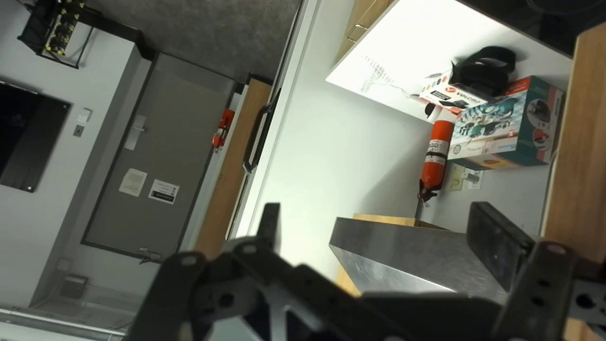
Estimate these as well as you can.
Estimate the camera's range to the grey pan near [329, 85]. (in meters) I can't find the grey pan in this picture.
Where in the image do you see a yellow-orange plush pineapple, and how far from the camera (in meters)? I can't answer that: there isn't a yellow-orange plush pineapple in the photo.
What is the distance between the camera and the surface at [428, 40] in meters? 1.03 m
